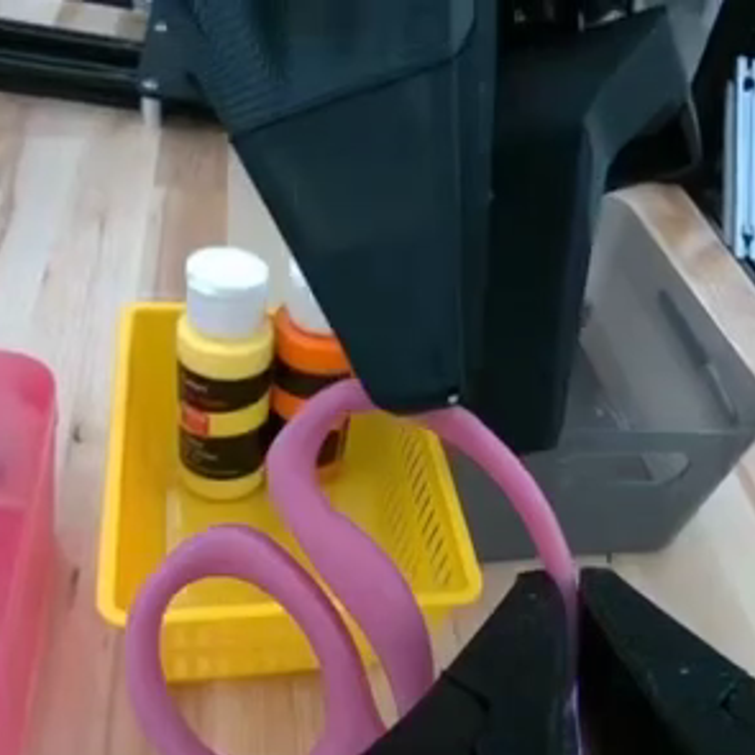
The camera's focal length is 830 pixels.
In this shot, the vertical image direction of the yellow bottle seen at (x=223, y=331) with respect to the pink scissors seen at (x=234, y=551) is up.
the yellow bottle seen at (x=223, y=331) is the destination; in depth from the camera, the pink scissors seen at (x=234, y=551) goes farther
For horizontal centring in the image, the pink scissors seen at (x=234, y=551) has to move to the right.
